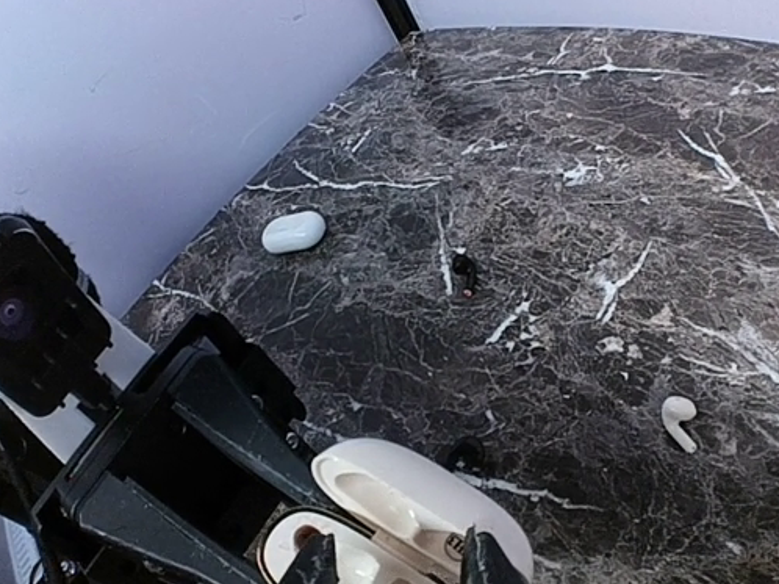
1. Which of the two gets the larger horizontal pixel coordinate, the lid at (388, 486) or the earbud at (678, 409)?
the earbud
2. Would a coin placed midway between the earbud at (678, 409) and the lid at (388, 486) be on the right of the lid at (388, 486) in the photo?
yes
3. Lowering the maximum range of a depth filter until one of the earbud at (678, 409) or the lid at (388, 486) is dropped, which goes first?
the earbud
